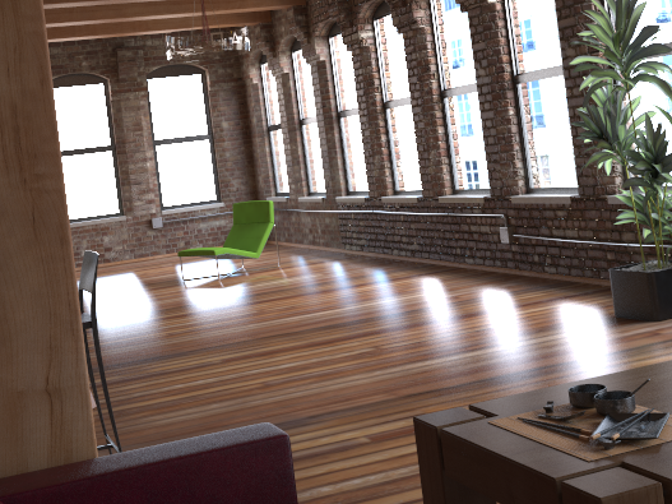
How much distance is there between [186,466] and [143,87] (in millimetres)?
14255

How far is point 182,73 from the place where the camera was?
16.9m

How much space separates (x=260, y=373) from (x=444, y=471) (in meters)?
4.03

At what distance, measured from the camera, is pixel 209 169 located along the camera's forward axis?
56.3 ft

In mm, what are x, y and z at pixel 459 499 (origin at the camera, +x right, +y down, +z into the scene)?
(322, 640, 3027)

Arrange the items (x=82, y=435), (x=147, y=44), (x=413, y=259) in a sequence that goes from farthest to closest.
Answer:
(x=147, y=44) > (x=413, y=259) > (x=82, y=435)

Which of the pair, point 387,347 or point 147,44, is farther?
point 147,44

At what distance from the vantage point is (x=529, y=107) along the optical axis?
9.69 meters

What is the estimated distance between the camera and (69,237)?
2.94m

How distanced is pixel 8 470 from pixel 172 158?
14280 mm

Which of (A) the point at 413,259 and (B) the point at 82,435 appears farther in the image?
(A) the point at 413,259

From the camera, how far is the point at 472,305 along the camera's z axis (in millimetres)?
8563

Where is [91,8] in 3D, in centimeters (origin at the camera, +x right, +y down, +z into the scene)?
(-286, -284, 1297)

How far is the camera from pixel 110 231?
54.2ft

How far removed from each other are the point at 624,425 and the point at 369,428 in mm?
2652

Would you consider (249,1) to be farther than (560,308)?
Yes

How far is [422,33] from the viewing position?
11162 millimetres

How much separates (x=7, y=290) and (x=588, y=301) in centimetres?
582

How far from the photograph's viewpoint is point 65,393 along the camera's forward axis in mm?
2959

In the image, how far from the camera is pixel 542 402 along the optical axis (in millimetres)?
3113

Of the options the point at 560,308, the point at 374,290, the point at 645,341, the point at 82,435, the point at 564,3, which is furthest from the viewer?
the point at 374,290

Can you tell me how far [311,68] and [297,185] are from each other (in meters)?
1.93

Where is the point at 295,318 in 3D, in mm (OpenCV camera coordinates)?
(-323, 518, 9041)
